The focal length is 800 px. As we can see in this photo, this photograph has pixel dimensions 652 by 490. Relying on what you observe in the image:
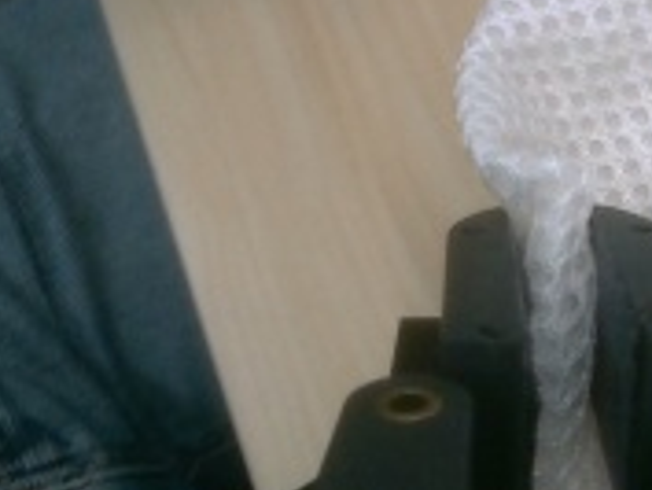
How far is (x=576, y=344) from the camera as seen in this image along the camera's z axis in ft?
0.30

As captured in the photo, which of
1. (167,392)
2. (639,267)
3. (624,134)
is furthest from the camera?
(167,392)

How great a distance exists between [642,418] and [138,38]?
166mm

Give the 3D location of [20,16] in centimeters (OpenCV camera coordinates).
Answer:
(-10.8, -8.3, 31.1)

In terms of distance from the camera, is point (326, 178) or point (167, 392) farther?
point (167, 392)

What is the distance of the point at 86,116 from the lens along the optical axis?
0.29 meters

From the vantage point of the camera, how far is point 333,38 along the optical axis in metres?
0.19

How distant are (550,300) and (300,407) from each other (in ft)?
0.27

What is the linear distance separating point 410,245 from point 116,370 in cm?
12.7

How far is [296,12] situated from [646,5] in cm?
8.4

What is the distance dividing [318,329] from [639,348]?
0.10 metres

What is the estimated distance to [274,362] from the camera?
0.17 m

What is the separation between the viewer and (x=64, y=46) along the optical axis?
301 millimetres

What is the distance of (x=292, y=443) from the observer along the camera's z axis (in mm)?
162

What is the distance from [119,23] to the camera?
0.21m

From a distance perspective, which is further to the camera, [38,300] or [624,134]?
[38,300]

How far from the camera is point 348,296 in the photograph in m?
0.17

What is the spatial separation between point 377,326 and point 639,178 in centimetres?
6.0

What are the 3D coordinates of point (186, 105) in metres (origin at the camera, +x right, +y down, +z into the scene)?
(-0.032, -0.033, 0.196)

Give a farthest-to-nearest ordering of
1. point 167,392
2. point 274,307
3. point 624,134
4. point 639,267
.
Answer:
point 167,392 > point 274,307 > point 624,134 > point 639,267

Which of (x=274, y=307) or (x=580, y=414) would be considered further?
(x=274, y=307)

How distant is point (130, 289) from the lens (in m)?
0.27

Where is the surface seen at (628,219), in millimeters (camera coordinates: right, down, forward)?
(39, -3, 99)
